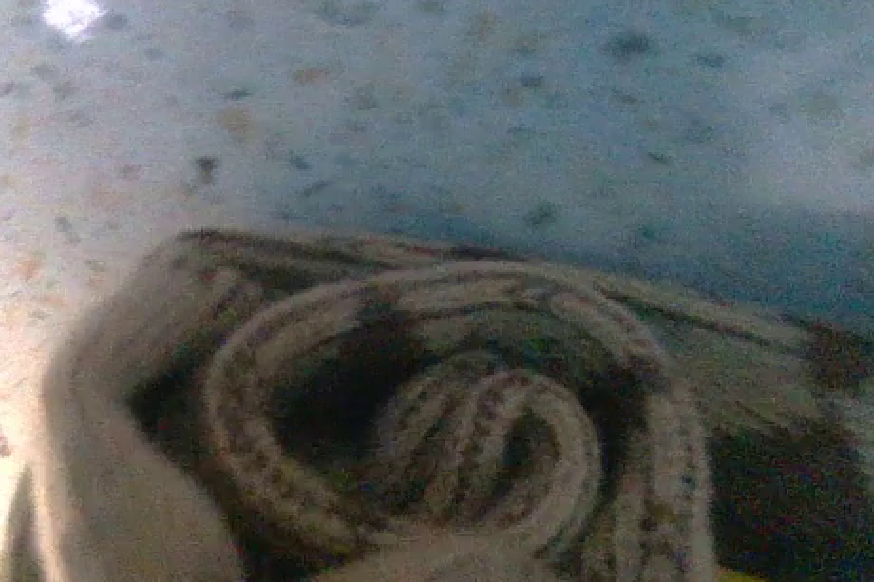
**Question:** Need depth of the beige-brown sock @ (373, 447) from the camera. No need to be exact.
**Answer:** 7 cm or so.

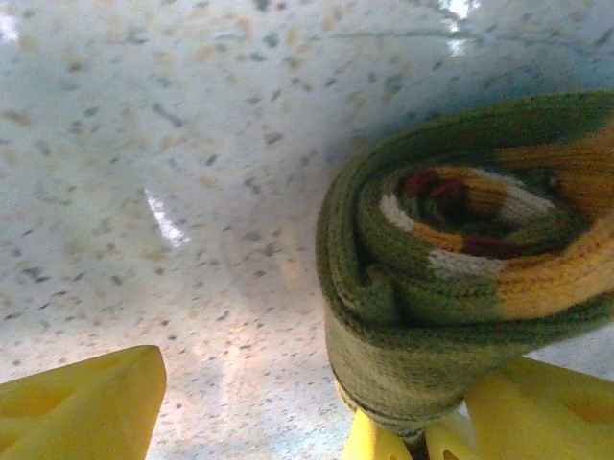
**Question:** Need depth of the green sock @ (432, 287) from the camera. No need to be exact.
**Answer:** 6 cm or so.

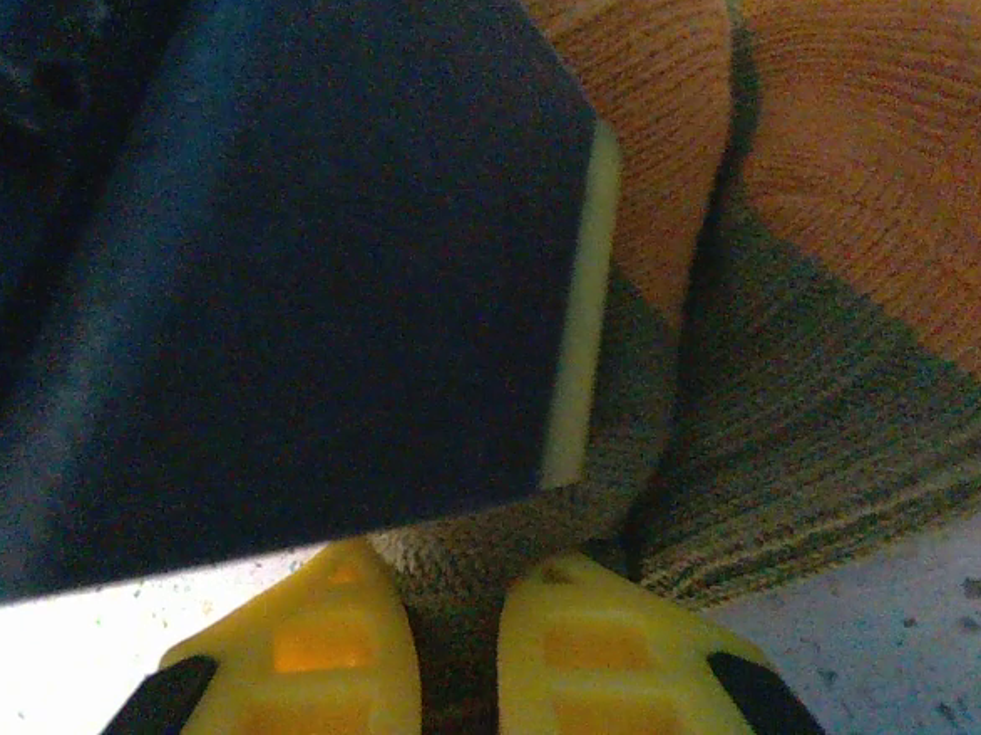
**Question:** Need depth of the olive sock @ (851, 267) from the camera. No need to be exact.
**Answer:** 9 cm or so.

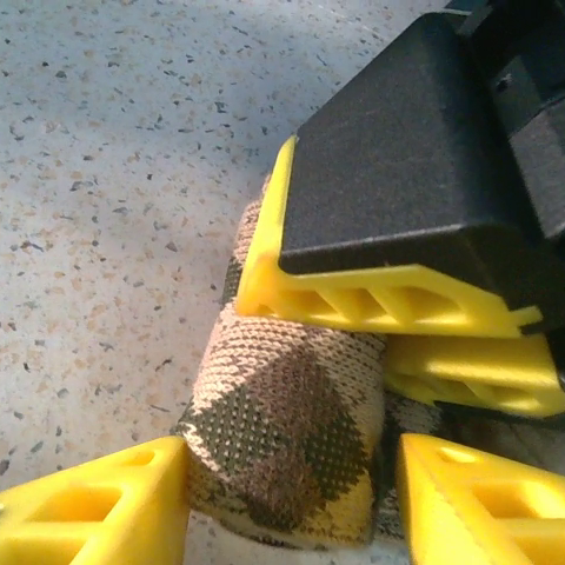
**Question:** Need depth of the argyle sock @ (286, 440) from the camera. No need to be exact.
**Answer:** 9 cm or so.

